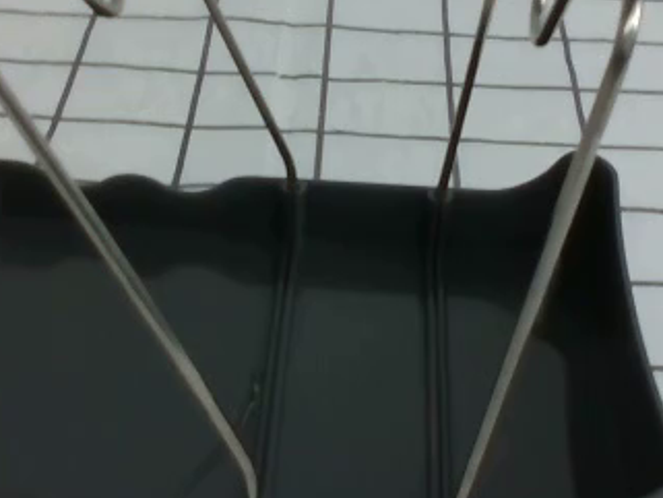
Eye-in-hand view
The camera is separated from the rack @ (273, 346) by 37.2 centimetres.
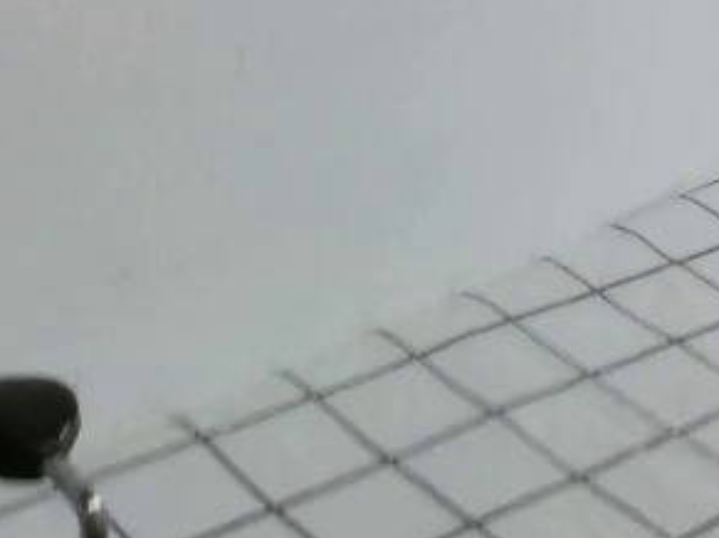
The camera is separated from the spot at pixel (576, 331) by 64.4 centimetres.
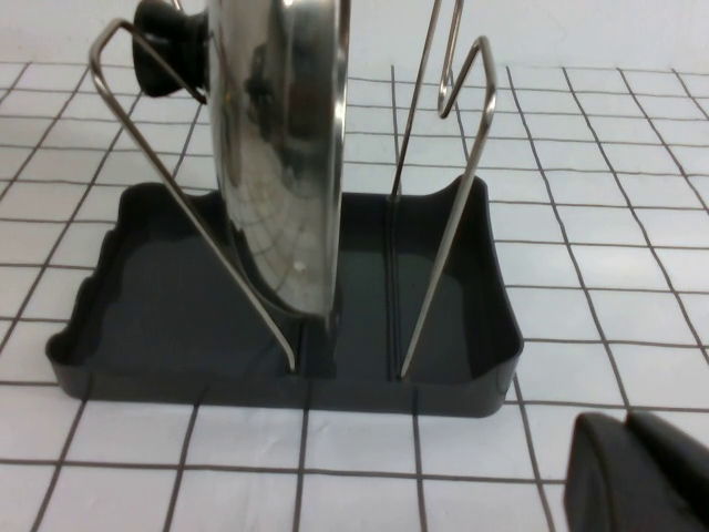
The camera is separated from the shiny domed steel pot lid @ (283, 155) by 17.6 centimetres.
